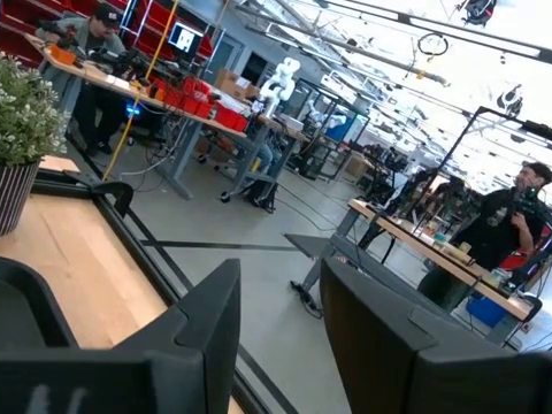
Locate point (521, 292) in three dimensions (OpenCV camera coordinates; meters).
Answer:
(1.480, 0.520, 2.364)

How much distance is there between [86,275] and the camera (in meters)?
0.502

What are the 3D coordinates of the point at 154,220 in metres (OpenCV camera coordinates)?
(-0.873, 0.095, 2.592)

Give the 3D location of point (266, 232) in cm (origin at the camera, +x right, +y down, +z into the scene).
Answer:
(-10.0, 24.2, 346.7)

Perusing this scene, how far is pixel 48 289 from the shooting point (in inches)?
16.60

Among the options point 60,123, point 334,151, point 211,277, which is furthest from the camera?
point 334,151

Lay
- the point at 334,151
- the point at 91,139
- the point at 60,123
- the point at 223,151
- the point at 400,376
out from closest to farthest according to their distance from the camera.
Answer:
the point at 400,376
the point at 60,123
the point at 91,139
the point at 223,151
the point at 334,151

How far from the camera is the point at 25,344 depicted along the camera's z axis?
1.192 feet

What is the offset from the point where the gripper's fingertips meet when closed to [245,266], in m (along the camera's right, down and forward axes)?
(-0.233, 0.420, 2.630)

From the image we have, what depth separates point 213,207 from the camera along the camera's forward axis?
335.6 cm

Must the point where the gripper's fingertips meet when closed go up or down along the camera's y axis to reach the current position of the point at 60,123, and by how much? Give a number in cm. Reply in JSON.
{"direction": "up", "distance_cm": 13.2}

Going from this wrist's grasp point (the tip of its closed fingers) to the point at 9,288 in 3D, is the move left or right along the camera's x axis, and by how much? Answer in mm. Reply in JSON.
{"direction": "left", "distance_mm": 317}

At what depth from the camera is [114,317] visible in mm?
459

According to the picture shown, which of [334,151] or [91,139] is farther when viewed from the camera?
[334,151]

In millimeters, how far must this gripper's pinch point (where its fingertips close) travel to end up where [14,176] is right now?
469

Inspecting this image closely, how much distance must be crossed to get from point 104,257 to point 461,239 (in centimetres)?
242.6

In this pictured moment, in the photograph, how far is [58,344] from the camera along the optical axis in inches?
14.62

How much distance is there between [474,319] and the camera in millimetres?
2533

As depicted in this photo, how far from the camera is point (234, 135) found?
3291 mm

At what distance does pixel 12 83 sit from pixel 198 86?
2.569 m

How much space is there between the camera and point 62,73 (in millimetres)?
2290

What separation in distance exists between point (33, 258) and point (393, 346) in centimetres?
54.0

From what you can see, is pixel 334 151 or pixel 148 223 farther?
pixel 334 151

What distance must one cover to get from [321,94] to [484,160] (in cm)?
212.6

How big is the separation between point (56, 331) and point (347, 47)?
15.674 ft

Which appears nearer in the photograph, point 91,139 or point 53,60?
point 53,60
